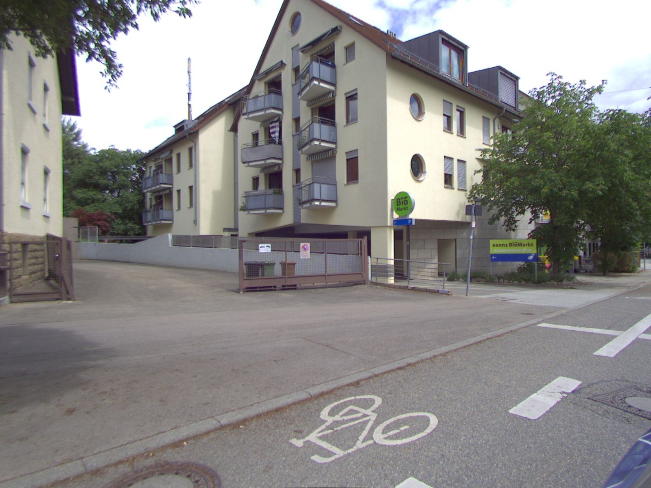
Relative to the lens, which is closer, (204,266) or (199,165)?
(204,266)

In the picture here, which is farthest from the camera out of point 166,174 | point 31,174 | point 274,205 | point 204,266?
point 166,174

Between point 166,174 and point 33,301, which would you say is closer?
point 33,301

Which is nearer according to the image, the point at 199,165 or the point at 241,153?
the point at 241,153

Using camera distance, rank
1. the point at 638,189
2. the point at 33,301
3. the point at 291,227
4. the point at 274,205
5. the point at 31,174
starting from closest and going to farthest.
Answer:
the point at 33,301 < the point at 31,174 < the point at 638,189 < the point at 274,205 < the point at 291,227

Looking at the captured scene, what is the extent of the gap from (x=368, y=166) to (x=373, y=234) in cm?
299

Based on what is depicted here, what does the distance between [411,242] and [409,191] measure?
4610 millimetres

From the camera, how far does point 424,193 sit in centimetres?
1898

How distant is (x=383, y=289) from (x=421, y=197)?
6794 millimetres

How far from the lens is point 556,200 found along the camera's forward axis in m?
18.9

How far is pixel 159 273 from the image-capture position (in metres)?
17.2

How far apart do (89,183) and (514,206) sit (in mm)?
34652

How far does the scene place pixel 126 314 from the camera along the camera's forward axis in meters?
8.93

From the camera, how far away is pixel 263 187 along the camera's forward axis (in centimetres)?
2489

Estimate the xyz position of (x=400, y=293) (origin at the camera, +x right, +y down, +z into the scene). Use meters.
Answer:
(2.42, 1.53, 12.96)

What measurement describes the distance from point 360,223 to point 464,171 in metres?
6.99

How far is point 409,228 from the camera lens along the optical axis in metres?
20.8

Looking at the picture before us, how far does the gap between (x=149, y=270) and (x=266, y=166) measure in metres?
9.52

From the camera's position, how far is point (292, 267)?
13.5 m

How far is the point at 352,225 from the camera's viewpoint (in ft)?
75.1

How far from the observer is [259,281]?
1287cm

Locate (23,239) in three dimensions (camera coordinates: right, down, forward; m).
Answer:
(-8.48, -0.13, 11.39)

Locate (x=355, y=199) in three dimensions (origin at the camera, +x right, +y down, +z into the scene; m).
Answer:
(1.42, -1.98, 18.77)
